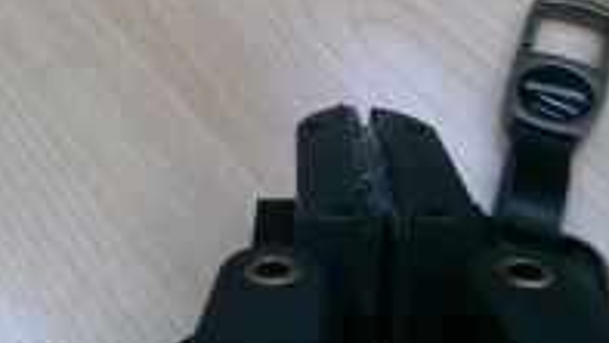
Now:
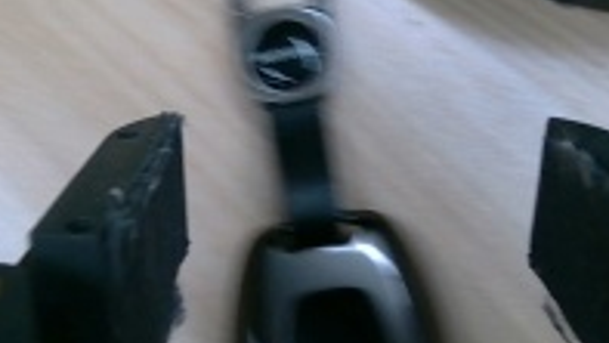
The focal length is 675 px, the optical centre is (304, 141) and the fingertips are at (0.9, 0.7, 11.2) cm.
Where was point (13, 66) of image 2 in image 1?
[300, 106]
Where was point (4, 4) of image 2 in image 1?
[296, 56]
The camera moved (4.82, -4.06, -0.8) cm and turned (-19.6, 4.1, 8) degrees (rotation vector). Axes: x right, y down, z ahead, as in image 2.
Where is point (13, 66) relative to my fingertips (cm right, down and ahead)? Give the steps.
Same point in image 1: (300, 106)
Lens distortion: small
Corrected for the turn = (300, 106) rotated by (19.6, -4.1, -8) degrees = (227, -135)
Parallax in x = 227 - 13 = 214 px
Pixels from centre = 227 - 304 = -77 px
Depth = (focal length * move right - pixels from centre * move ahead) / parallax = (675 * 4.82 - (-77) * (-0.8)) / 214 = (3253.5 - 61.6) / 214 = 3191.9 / 214 = 14.9 cm
Right of the camera = (x - centre x) * depth / focal length = (13 - 304) * 14.9 / 675 = -6.4 cm
Down from the camera = (y - centre y) * depth / focal length = (66 - 141) * 14.9 / 675 = -1.7 cm
Offset = (right, down, depth) - fingertips = (-6.4, -1.7, 14.9) - (0.9, 0.7, 11.2) = (-7.3, -2.4, 3.7) cm
Between the fingers? no
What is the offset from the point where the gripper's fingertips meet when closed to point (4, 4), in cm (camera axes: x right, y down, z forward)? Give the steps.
Same point in image 1: (296, 56)
Lens distortion: small
Corrected for the turn = (296, 56) rotated by (19.6, -4.1, -8) degrees = (213, -194)
Parallax in x = 213 - 4 = 209 px
Pixels from centre = 213 - 304 = -91 px
Depth = (focal length * move right - pixels from centre * move ahead) / parallax = (675 * 4.82 - (-91) * (-0.8)) / 209 = (3253.5 - 72.8) / 209 = 3180.7 / 209 = 15.2 cm
Right of the camera = (x - centre x) * depth / focal length = (4 - 304) * 15.2 / 675 = -6.8 cm
Down from the camera = (y - centre y) * depth / focal length = (4 - 141) * 15.2 / 675 = -3.1 cm
Offset = (right, down, depth) - fingertips = (-6.8, -3.1, 15.2) - (0.9, 0.7, 11.2) = (-7.7, -3.8, 4.0) cm
Between the fingers? no
